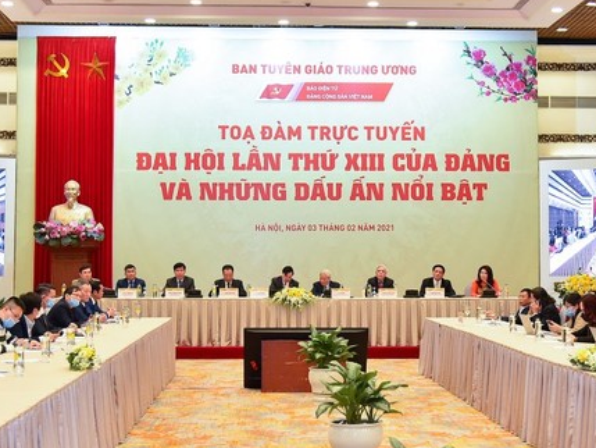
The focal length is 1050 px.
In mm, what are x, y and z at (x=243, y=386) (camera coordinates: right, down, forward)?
(-542, 1620, 10535)

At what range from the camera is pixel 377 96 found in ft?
48.9

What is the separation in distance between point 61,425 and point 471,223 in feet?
34.2

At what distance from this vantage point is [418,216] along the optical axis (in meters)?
14.9

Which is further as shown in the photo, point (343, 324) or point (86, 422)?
point (343, 324)

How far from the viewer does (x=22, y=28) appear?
14.7 m

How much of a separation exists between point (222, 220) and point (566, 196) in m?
4.95

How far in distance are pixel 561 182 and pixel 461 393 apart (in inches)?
254

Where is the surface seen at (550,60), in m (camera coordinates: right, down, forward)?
(4.01, -2.59, 16.55)

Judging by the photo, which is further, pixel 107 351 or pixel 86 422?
pixel 107 351

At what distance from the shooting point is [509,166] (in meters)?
14.9

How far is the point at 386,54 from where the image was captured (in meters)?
14.9

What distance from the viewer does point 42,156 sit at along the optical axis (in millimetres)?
14629

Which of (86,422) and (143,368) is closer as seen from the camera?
(86,422)

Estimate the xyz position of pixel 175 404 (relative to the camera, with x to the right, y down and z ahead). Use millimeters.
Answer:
(-1090, 1604, 9388)

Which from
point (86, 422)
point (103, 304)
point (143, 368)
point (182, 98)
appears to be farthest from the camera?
point (182, 98)

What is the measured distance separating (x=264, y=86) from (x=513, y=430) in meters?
8.21

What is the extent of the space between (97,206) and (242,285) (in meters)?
2.41

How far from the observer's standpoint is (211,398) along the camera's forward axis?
9.71 metres

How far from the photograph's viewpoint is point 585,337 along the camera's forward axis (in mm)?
8558

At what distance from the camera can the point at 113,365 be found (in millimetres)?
7035

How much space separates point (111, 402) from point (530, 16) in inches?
369

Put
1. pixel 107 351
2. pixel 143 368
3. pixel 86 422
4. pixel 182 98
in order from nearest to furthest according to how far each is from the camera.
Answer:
pixel 86 422
pixel 107 351
pixel 143 368
pixel 182 98
